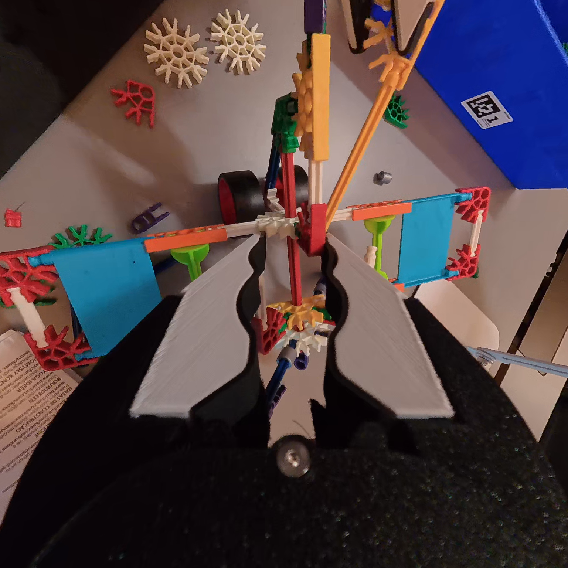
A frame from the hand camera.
**I need the actual distance from the spot at pixel x=255, y=456 to the spot at pixel x=445, y=344, not the on-screen one.**
2.1 in.

**farther from camera: the spot at pixel x=255, y=456 than the spot at pixel x=445, y=344? Return a boolean.**
False

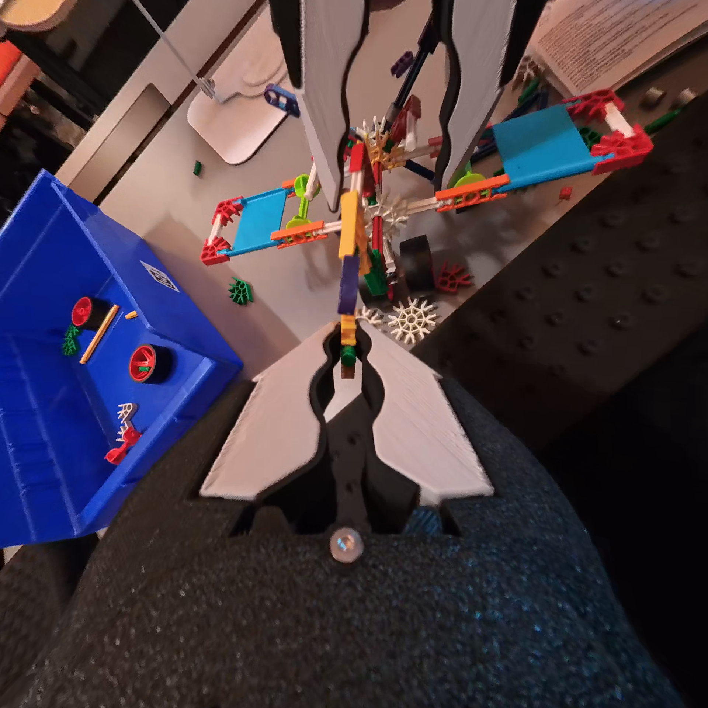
**I need the actual distance from the spot at pixel x=47, y=318 to the spot at pixel x=523, y=195, not the on-screen one.**
21.7 in.

**farther from camera: the spot at pixel x=47, y=318 than the spot at pixel x=58, y=145? Return a boolean.**
False

